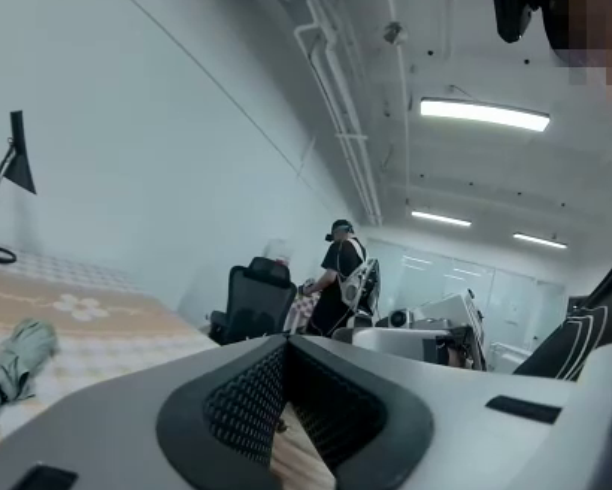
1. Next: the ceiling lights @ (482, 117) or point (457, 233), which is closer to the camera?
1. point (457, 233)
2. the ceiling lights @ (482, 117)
2. the ceiling lights @ (482, 117)
